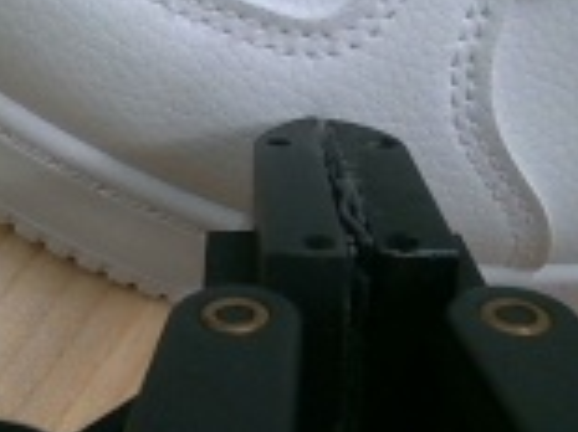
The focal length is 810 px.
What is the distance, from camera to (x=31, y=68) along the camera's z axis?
9.4 centimetres

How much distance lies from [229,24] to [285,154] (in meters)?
0.017

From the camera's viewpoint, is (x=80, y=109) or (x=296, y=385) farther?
(x=80, y=109)

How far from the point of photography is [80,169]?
0.331 feet

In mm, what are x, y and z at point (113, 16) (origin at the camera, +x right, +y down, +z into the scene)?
(-21, -23, 93)

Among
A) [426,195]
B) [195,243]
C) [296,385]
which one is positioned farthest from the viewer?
[195,243]

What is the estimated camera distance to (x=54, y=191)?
0.343ft

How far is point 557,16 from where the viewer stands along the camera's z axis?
0.332 ft

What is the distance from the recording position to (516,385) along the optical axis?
0.066 meters

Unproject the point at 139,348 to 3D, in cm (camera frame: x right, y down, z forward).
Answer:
(-2.4, 2.1, 12.9)

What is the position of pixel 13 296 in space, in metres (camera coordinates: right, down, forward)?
(-0.044, 0.013, 0.127)

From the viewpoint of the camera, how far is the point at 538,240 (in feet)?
0.393

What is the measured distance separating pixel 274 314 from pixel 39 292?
69 millimetres

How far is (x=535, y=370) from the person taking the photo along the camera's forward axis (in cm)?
6.8

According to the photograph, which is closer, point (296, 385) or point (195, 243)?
point (296, 385)

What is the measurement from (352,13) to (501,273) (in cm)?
4.9

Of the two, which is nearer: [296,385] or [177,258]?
[296,385]

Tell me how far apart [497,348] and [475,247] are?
5.2 cm

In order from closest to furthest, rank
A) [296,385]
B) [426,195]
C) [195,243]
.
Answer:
[296,385] < [426,195] < [195,243]

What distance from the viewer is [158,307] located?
131 millimetres

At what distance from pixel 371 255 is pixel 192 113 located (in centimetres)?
3.2

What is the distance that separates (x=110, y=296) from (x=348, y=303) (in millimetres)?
61

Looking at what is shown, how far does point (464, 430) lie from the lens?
2.94 inches
